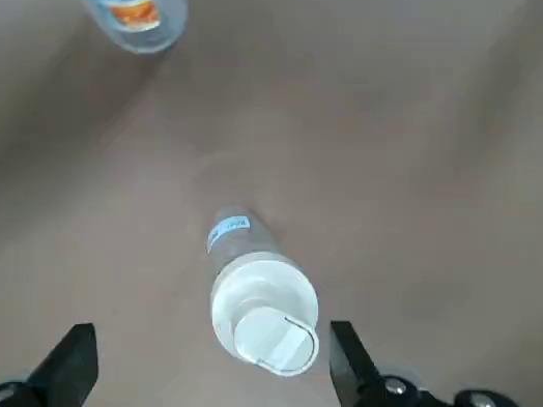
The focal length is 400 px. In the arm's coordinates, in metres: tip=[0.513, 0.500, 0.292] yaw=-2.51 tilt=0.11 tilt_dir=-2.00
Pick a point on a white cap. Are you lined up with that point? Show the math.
White cap: at (264, 325)
Going straight down, the gripper lands at: (207, 218)
Error right in the image ≈ 0.024 m
Error up in the image ≈ -0.014 m
Image right, in the arm's axes = (cos(yaw), sin(yaw)) = (cos(-2.51), sin(-2.51)) = (-0.807, -0.590)
Image up, in the arm's axes = (-sin(yaw), cos(yaw)) = (0.590, -0.807)
Move = error right * image right + error up * image up = 0.024 * (-0.807, -0.590) + (-0.014) * (0.590, -0.807) = (-0.028, -0.003) m
Goal = tip + move = (0.513, 0.500) + (-0.028, -0.003) = (0.485, 0.497) m
Distance to move = sqrt((-0.028)^2 + (-0.003)^2) = 0.028 m
Lined up (within 0.02 m)? 0.028 >= 0.02, so no
